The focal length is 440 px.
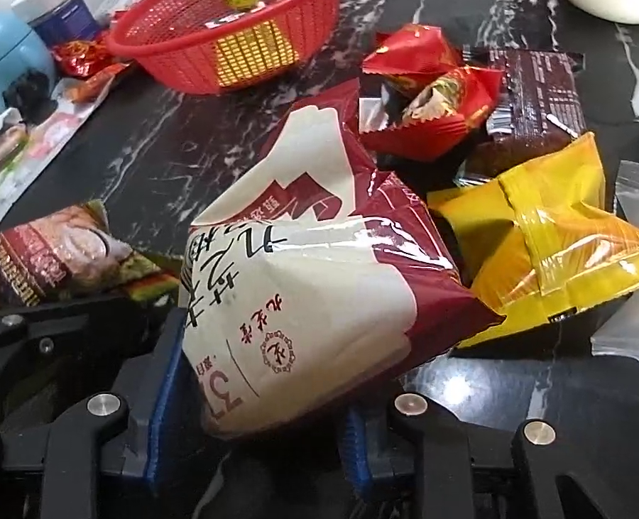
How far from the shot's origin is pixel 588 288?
0.359 feet

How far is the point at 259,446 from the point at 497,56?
0.20m

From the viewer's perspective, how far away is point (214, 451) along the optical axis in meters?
0.14

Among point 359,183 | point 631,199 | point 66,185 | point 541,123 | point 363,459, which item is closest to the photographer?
point 363,459

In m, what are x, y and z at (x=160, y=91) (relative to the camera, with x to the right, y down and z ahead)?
(-0.119, -0.126, 0.296)

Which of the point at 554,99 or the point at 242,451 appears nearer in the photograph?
the point at 242,451

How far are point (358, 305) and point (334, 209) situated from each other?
3.1 centimetres

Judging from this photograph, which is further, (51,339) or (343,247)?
(51,339)

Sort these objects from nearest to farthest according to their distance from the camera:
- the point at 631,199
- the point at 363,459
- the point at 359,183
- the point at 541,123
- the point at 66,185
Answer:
the point at 363,459, the point at 359,183, the point at 631,199, the point at 541,123, the point at 66,185

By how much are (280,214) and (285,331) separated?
3.8 centimetres

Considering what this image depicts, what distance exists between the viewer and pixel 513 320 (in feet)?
0.40

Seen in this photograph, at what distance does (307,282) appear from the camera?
7.7 centimetres

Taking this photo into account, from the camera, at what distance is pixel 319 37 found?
0.25 m

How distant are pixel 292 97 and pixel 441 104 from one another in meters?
0.12

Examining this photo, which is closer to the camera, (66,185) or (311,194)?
(311,194)

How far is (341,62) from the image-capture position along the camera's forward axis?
256 mm

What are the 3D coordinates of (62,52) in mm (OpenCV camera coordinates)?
(-256, -206, 348)

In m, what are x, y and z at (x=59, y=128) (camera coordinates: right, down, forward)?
(-0.212, -0.104, 0.301)

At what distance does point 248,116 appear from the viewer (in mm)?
247

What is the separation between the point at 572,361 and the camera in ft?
0.42

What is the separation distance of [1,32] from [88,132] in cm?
15.9

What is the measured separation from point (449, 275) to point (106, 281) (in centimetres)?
11.4

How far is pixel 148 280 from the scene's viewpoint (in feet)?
0.48
